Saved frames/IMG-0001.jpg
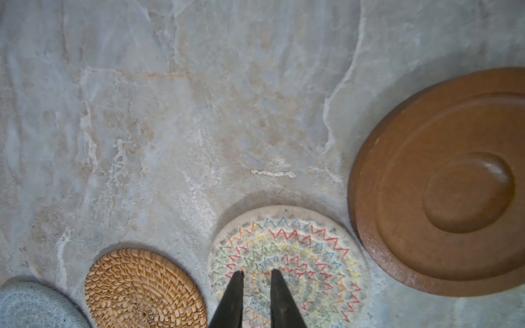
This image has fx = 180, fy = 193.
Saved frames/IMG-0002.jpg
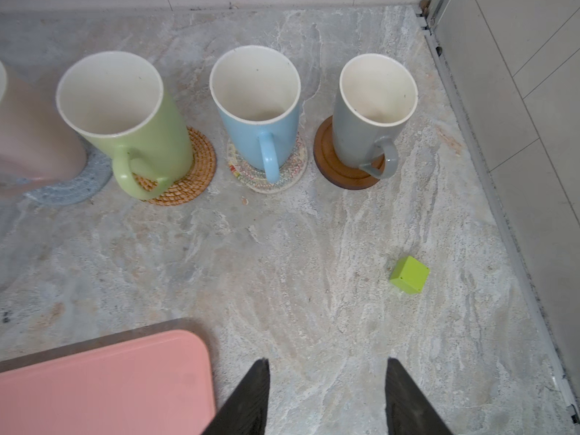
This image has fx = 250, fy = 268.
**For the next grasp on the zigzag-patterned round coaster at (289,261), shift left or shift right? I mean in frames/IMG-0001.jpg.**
right

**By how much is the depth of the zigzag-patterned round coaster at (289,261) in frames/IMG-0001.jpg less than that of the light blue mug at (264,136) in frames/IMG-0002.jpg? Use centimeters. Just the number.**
11.1

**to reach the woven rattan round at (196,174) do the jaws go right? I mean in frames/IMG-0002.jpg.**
No.

